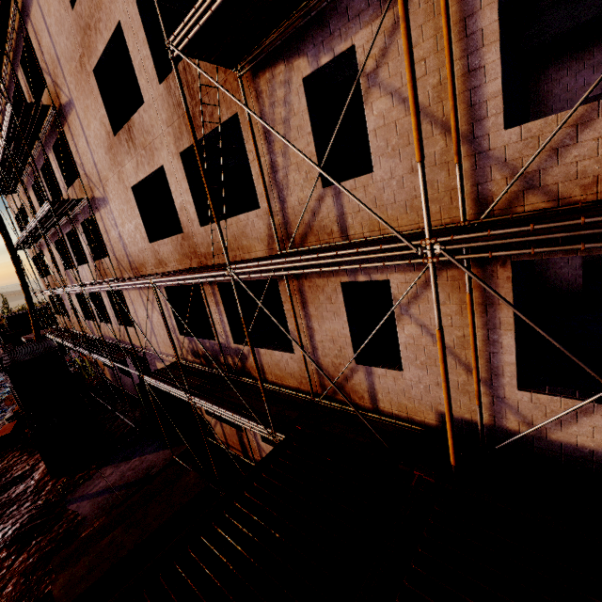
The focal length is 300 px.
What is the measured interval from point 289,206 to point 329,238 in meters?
1.29

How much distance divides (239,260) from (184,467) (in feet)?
32.5

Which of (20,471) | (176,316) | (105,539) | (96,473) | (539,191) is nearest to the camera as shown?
(539,191)

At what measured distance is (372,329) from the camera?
1022cm

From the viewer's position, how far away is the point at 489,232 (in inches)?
121

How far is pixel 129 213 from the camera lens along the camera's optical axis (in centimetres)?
1246

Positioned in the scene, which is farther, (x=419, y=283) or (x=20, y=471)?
(x=20, y=471)

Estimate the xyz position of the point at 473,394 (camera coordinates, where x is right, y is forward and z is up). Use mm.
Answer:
(3161, 5512, -1714)

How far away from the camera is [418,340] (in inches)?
231

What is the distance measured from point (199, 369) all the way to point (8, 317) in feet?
187

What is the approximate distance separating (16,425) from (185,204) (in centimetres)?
1907

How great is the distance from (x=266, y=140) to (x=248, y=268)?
123 inches

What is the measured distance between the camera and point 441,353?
3.79 metres

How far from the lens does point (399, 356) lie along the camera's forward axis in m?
9.14

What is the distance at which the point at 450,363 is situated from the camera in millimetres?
5613

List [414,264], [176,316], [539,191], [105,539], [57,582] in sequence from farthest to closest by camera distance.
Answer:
[176,316], [105,539], [57,582], [414,264], [539,191]

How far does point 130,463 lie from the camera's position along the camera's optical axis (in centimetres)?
1387

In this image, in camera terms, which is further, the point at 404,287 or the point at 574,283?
the point at 574,283

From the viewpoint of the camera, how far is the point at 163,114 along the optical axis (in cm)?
886

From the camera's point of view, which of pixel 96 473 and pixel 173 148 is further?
pixel 96 473

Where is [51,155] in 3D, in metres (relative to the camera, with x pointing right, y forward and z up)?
(-13.73, 16.55, 7.99)

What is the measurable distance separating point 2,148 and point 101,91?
388 inches

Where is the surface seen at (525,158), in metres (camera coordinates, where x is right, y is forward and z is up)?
(3.01, 4.04, 1.91)
